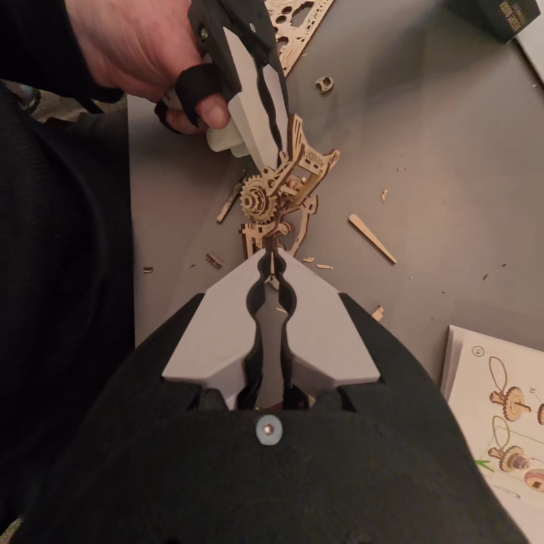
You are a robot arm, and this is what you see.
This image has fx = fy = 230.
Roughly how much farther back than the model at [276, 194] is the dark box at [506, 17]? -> 3.0 centimetres
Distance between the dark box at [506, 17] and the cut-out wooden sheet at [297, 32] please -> 18.2 centimetres
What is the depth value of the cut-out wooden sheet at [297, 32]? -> 24.8 centimetres
